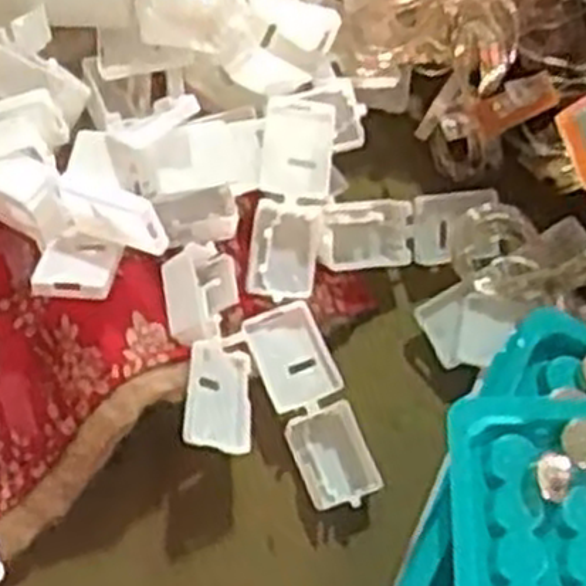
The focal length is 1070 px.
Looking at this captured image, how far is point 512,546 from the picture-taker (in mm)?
251

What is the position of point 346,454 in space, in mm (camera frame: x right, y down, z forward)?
(14, 45, 295)

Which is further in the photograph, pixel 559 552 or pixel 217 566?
pixel 217 566

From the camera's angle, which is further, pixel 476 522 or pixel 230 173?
pixel 230 173

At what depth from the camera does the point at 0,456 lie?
0.898 ft

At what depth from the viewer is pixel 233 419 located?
0.275 metres

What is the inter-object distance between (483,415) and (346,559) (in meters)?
0.058

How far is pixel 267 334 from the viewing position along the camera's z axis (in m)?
0.292

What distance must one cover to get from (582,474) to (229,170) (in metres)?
0.117

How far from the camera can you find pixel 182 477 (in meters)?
0.291

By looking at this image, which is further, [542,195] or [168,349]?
[542,195]

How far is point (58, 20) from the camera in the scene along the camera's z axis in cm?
29.7

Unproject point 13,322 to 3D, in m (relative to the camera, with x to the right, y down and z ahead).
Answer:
(-0.074, 0.008, 0.276)

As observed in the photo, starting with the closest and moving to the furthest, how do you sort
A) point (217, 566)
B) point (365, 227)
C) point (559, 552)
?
point (559, 552) → point (217, 566) → point (365, 227)

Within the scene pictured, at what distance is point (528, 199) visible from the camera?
328 mm

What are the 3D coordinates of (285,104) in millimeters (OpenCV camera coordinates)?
(-2, -52, 304)

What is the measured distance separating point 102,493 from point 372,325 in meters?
0.091

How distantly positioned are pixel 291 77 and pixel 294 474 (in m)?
0.110

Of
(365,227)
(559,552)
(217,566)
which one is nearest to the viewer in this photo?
(559,552)

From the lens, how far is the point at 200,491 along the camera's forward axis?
0.952ft

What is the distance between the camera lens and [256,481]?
29.3 centimetres

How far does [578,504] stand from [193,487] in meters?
0.099

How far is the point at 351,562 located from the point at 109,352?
0.086 meters
